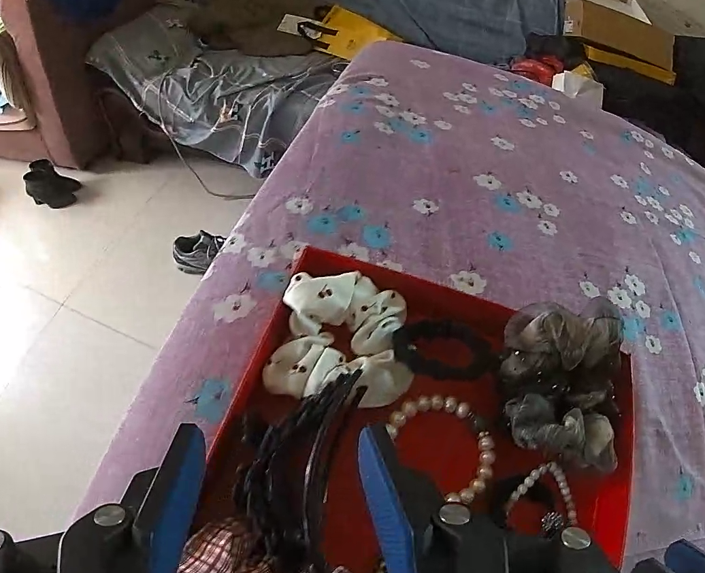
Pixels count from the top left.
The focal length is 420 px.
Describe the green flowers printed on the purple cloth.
The flowers on the purple cloth are white and blue, not green.
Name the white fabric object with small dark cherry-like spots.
It is a hair scrunchie.
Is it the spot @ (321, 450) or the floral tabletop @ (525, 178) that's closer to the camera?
spot @ (321, 450)
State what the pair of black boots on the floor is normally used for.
They are worn on the feet for walking and protection.
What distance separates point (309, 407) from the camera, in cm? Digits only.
19
